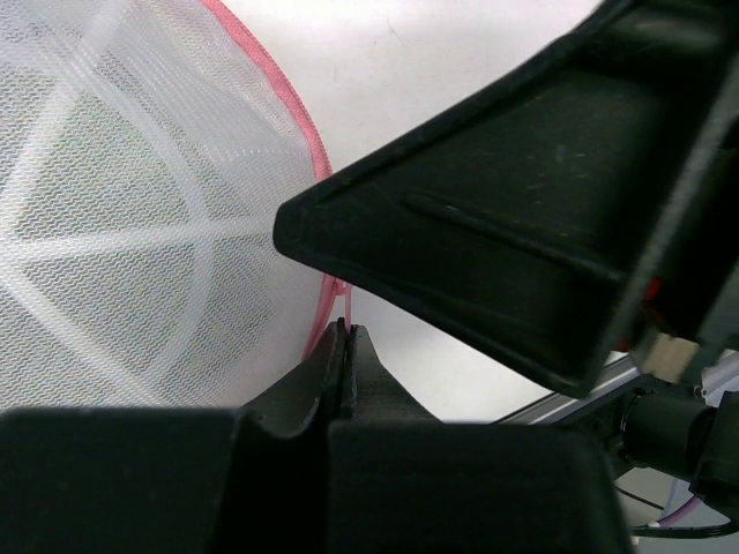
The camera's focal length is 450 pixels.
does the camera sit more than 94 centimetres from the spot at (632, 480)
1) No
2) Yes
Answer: 1
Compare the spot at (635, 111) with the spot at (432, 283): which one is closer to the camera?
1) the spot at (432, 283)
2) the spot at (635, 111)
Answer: 2
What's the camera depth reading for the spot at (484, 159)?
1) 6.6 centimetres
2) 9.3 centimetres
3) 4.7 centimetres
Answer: 2
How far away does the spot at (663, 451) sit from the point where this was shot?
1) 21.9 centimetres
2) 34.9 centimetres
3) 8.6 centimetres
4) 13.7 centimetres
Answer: 2
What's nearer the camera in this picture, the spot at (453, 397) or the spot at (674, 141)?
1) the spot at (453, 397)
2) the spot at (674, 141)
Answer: 2
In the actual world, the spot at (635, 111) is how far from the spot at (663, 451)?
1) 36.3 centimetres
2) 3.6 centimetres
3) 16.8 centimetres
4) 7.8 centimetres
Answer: 1
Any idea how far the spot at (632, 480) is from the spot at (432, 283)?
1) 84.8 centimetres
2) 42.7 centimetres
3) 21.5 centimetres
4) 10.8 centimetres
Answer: 2
